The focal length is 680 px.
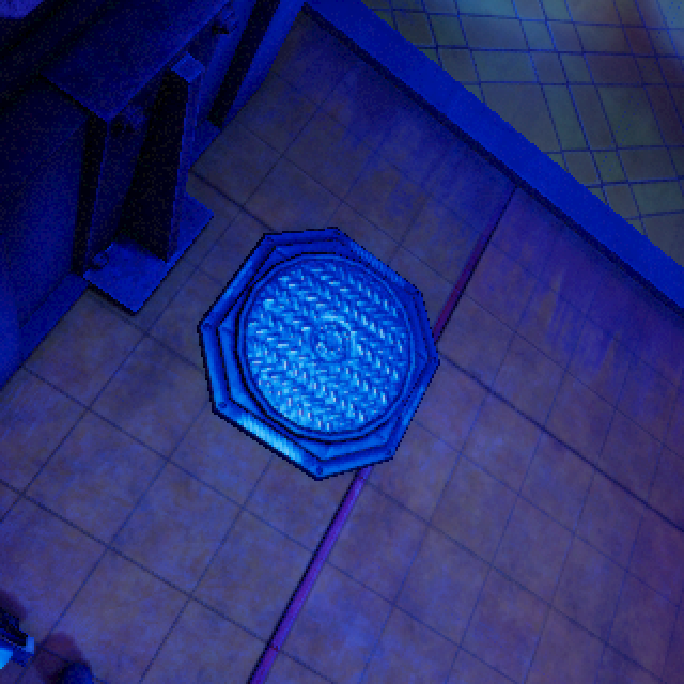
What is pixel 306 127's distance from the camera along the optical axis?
6.49m

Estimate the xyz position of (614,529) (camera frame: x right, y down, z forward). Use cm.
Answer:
(270, 180, 686)

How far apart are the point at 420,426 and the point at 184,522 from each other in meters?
2.17

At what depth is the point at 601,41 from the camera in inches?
325

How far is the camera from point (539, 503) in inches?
260

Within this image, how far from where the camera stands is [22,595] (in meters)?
4.93

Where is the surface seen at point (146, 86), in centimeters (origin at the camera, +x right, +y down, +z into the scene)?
(-94, -125, 324)

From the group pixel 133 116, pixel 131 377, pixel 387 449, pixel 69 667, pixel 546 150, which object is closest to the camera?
pixel 133 116

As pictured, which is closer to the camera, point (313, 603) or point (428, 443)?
point (313, 603)

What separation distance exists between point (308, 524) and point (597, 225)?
4.55 m

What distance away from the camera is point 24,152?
9.78 feet

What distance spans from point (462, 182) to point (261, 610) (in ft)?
14.6

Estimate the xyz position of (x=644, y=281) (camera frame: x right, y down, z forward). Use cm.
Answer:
(348, -73, 764)

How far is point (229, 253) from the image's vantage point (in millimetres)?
5943

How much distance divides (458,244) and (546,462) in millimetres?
2302

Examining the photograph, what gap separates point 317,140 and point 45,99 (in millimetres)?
3719

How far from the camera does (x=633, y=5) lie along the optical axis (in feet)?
28.5

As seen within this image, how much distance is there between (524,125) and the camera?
7443 millimetres

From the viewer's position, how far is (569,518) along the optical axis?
6.69 meters

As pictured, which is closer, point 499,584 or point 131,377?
point 131,377

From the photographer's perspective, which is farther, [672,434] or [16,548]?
[672,434]

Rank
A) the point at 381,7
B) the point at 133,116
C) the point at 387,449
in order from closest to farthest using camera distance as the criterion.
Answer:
1. the point at 133,116
2. the point at 387,449
3. the point at 381,7

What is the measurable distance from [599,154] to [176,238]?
17.0 ft
